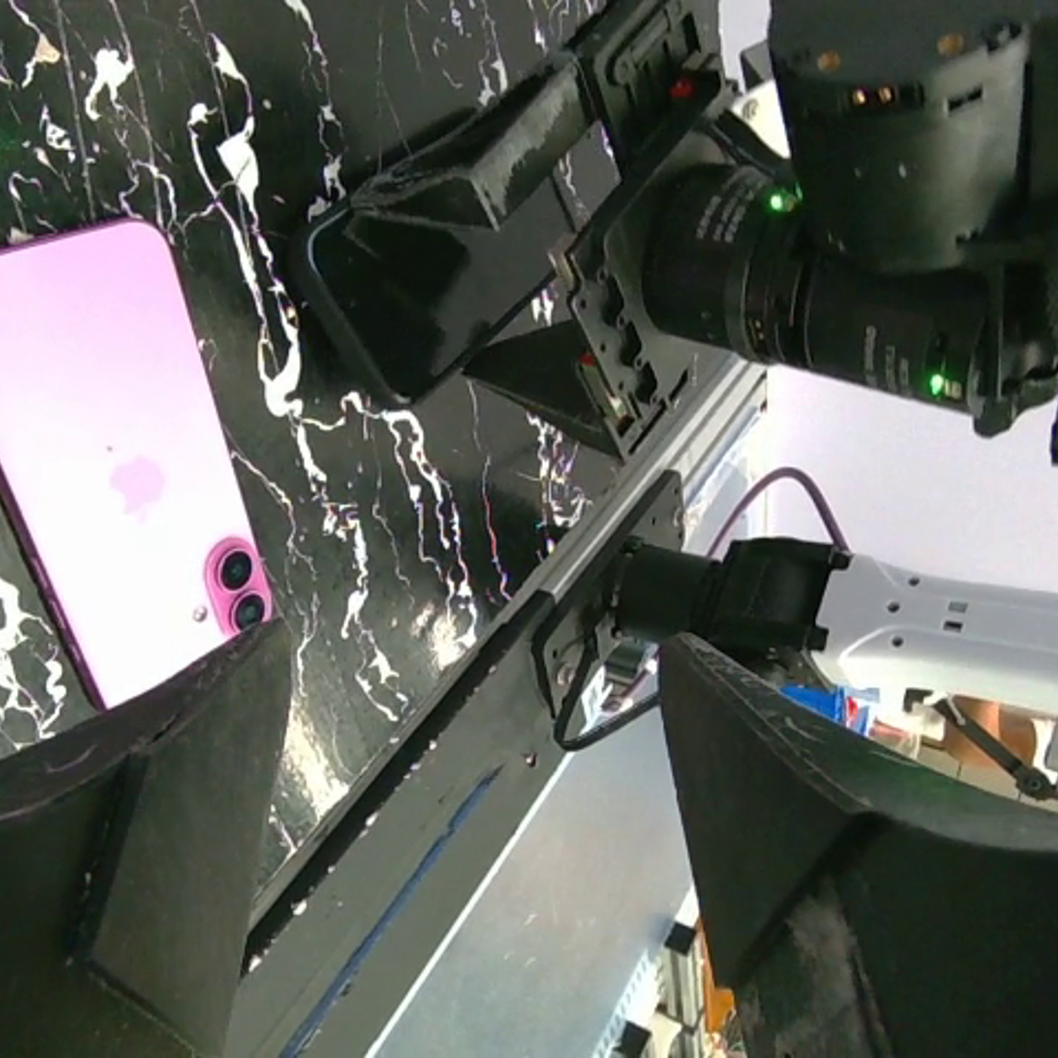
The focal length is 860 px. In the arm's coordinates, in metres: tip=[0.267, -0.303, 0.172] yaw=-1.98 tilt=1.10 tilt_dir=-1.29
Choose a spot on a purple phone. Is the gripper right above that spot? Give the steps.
Purple phone: pixel (62, 331)
Spot straight below the gripper: (2, 519)
Gap right in the image ~ 0.020 m
Gap up in the image ~ 0.050 m
Image right, in the arm's axes = (cos(yaw), sin(yaw)) = (cos(-1.98), sin(-1.98)) = (-0.398, -0.917)
Image up, in the arm's axes = (-sin(yaw), cos(yaw)) = (0.917, -0.398)
Move = gap right * image right + gap up * image up = 0.020 * (-0.398, -0.917) + 0.050 * (0.917, -0.398) = (0.038, -0.038) m
Goal = tip + move = (0.267, -0.303) + (0.038, -0.038) = (0.305, -0.341) m
Distance to move = sqrt(0.038**2 + (-0.038)**2) = 0.054 m
Lined up (within 0.02 m)? 0.054 >= 0.02, so no
